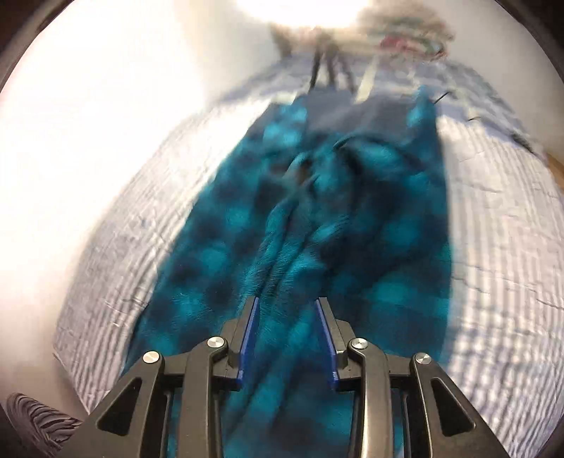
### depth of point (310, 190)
I'd estimate 22.5 centimeters.

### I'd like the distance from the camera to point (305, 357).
Approximately 15.8 centimeters.

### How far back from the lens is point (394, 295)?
The depth is 16.3 centimeters.

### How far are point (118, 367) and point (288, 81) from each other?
My estimate is 78.0 centimeters.

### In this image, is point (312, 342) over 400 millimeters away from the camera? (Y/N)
N.

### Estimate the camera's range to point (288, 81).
About 52.0 centimeters from the camera.

